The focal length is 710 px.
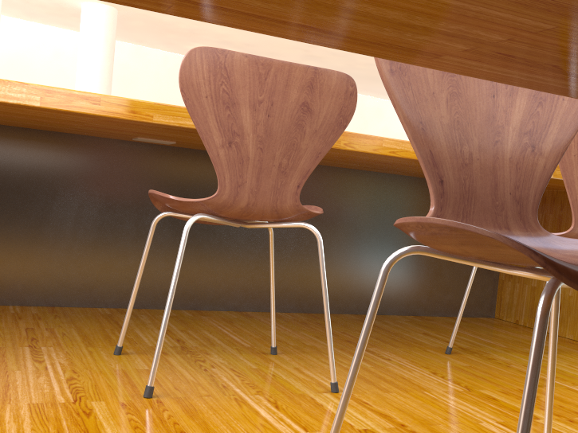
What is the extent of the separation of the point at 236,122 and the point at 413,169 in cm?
105

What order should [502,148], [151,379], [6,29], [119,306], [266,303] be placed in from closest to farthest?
[502,148], [151,379], [119,306], [266,303], [6,29]

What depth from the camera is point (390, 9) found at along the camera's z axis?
54 centimetres

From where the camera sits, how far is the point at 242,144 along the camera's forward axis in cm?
144

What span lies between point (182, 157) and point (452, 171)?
62.6 inches

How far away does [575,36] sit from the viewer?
1.82 feet

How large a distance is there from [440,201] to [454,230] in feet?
0.69

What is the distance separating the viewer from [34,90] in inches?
61.2

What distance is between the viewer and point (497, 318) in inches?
117

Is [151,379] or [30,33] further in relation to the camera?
[30,33]

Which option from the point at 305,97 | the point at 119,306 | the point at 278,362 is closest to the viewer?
the point at 305,97

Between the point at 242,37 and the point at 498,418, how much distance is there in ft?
28.3

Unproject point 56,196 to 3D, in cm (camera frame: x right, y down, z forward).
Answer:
(-74, -6, 227)

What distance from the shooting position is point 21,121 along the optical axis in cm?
199

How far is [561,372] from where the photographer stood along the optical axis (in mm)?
1974

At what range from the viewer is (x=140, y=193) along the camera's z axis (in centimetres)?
238

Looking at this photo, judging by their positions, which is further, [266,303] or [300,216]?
[266,303]

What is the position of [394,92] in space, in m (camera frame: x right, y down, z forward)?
(0.14, -0.16, 0.92)

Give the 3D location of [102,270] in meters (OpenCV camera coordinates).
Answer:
(-0.61, 0.18, 2.34)

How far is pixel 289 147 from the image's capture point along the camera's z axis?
58.3 inches

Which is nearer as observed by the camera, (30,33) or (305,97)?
(305,97)

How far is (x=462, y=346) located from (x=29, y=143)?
1.50 meters

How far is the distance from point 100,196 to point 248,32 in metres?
7.34
